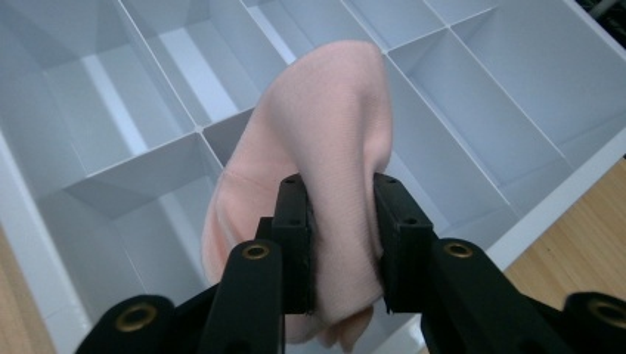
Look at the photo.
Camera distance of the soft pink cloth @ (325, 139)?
Around 8.4 cm.
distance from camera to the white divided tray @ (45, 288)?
Roughly 8.9 cm.
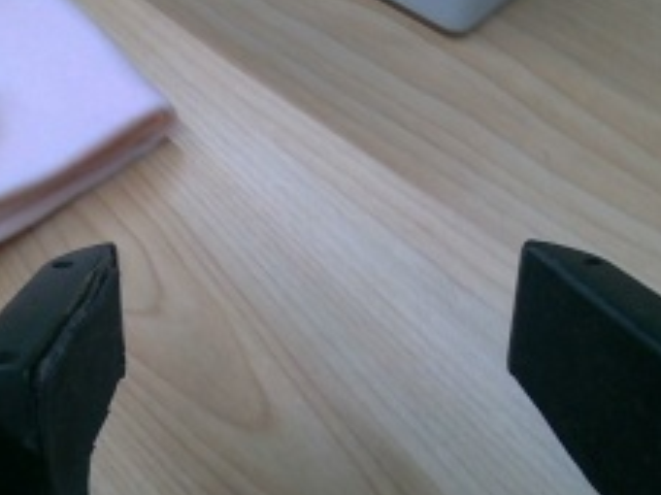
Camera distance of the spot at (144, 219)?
Around 15.8 cm.
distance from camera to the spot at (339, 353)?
Roughly 14.4 cm.
